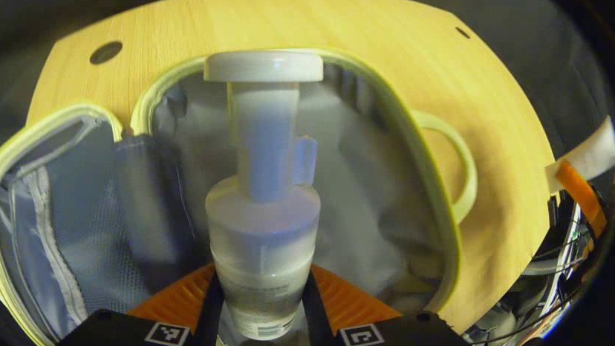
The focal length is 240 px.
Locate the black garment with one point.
I can't spot any black garment.

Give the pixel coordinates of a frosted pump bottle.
x=262, y=226

